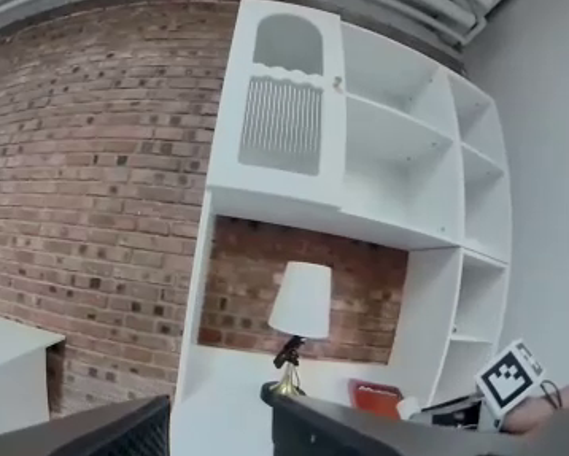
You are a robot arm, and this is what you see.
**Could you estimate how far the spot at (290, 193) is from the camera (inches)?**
It's about 20.9 inches away.

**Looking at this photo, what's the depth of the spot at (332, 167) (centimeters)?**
I'd say 56.4 centimeters.

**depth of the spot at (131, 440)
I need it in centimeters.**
Estimated at 4.4 centimeters.

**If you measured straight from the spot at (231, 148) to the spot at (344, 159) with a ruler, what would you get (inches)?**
Looks like 10.1 inches.

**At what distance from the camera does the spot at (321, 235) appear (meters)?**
The camera is 0.884 meters from the spot at (321, 235).

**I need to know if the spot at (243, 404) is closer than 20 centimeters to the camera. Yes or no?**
no

